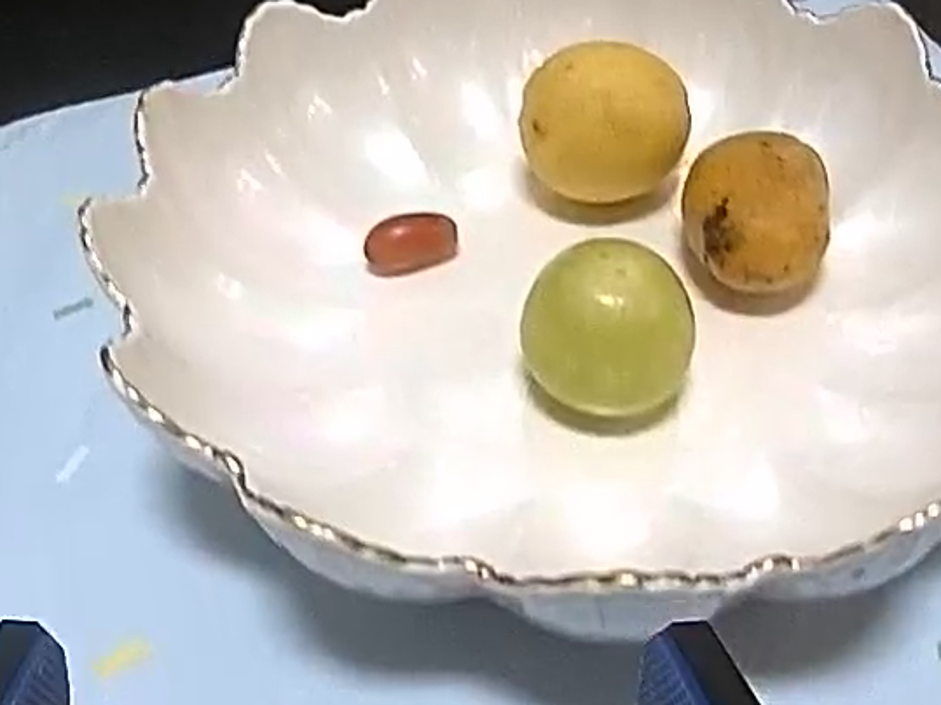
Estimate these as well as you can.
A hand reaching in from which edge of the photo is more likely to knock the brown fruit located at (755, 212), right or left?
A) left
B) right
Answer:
B)
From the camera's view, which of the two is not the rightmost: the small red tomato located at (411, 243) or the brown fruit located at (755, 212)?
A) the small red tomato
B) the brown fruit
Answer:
A)
